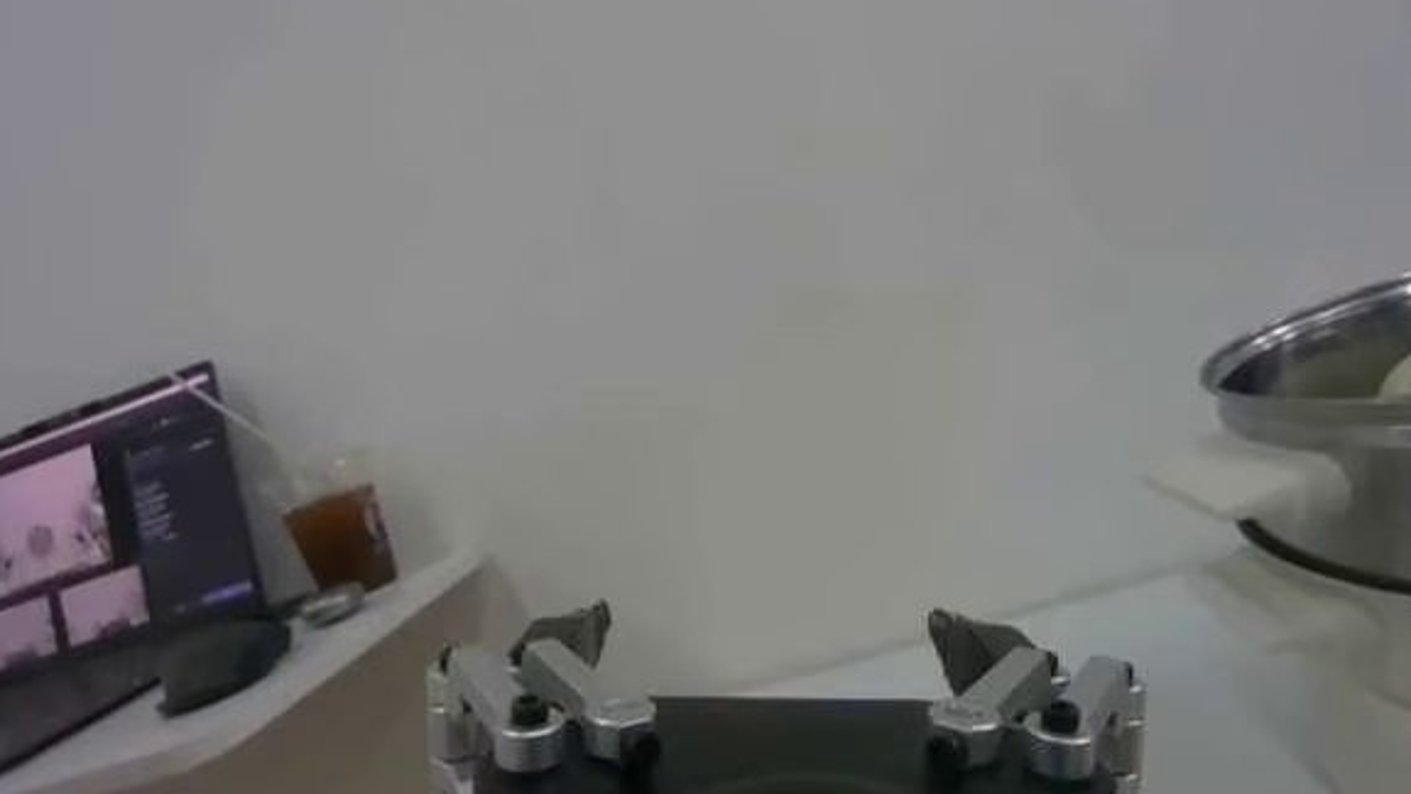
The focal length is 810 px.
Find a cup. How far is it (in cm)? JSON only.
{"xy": [322, 491], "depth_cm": 77.9}
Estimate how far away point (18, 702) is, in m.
0.711
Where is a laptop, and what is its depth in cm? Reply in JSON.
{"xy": [104, 537], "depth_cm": 79.2}
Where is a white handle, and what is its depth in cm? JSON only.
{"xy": [1240, 479], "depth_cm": 31.5}
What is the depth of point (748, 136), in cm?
68.0
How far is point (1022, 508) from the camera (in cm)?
68.6
